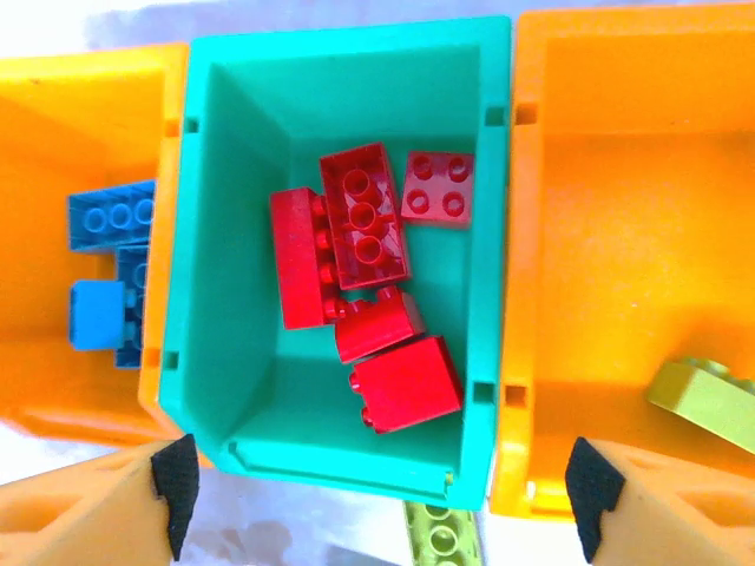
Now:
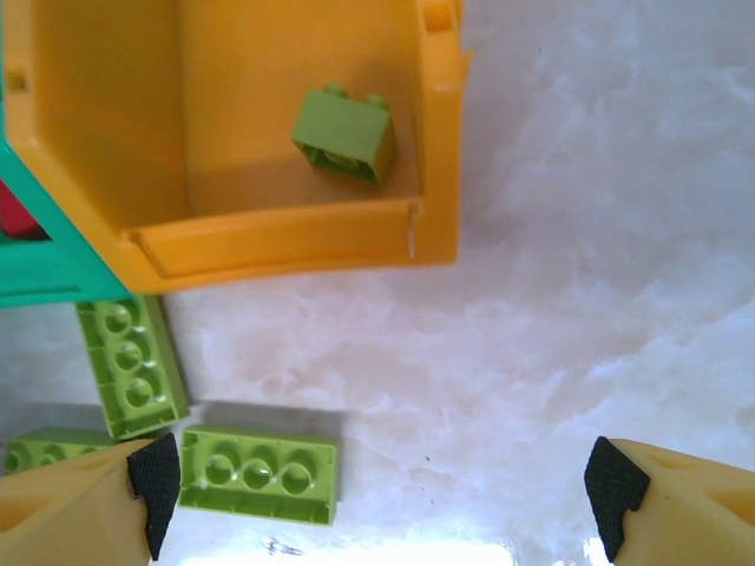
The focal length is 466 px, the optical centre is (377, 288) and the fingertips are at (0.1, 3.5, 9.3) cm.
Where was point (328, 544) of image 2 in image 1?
out of view
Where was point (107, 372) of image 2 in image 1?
[417, 543]
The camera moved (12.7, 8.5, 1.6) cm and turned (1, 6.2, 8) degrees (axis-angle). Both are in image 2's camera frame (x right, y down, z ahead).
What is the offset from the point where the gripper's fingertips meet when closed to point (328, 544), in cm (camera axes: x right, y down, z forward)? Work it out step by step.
Same point in image 1: out of view, so can't triangulate
Estimated depth ≈ 19.0 cm
Right of the camera ≈ -2.0 cm
Down from the camera ≈ 10.6 cm
From the fingertips = (right, down, depth) - fingertips = (-2.0, 10.6, 19.0) - (0.1, 3.5, 9.3) = (-2.1, 7.1, 9.7) cm
Between the fingers? no
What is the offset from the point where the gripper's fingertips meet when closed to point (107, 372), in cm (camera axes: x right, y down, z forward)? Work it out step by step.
Same point in image 1: (417, 543)
Lens distortion: small
With the camera's turn undone = (417, 543) rotated by (-1, -6.2, -8) degrees = (402, 547)
Shift in x = 402 - 107 = 295 px
Pixels from centre = 402 - 377 = 25 px
Depth = (focal length · move right - pixels from centre · move ahead) / shift = (466 · 12.7 - 25 · 1.6) / 295 = (5918.2 - 40) / 295 = 5878.2 / 295 = 19.9 cm
Right of the camera ≈ -11.7 cm
Down from the camera ≈ 3.6 cm
From the fingertips = (right, down, depth) - fingertips = (-11.7, 3.6, 19.9) - (0.1, 3.5, 9.3) = (-11.8, 0.1, 10.6) cm
Between the fingers? no
